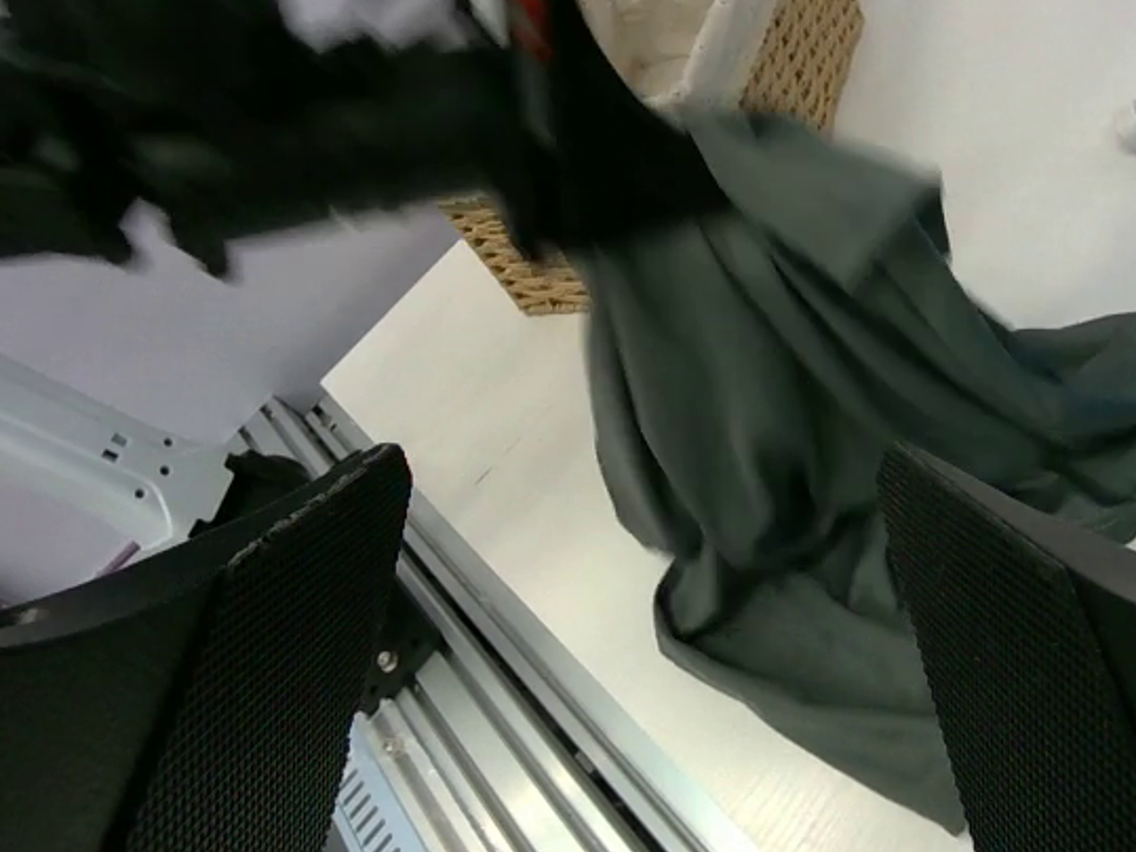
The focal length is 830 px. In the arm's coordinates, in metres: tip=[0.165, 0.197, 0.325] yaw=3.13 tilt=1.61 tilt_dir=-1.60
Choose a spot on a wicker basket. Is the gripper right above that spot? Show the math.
Wicker basket: at (713, 11)
Spot straight below the gripper: (972, 840)
Error right in the picture ≈ -0.012 m
Error up in the picture ≈ 0.433 m
Picture right, in the arm's axes = (cos(yaw), sin(yaw)) = (cos(3.13), sin(3.13)) = (-1.000, 0.012)
Picture up, in the arm's axes = (-sin(yaw), cos(yaw)) = (-0.012, -1.000)
Move = error right × picture right + error up × picture up = -0.012 × (-1.000, 0.012) + 0.433 × (-0.012, -1.000) = (0.007, -0.433) m
Goal = tip + move = (0.165, 0.197) + (0.007, -0.433) = (0.172, -0.236) m
Distance to move = √(0.007² + (-0.433)²) = 0.433 m
Lined up (within 0.02 m)? 0.433 ≥ 0.02, so no
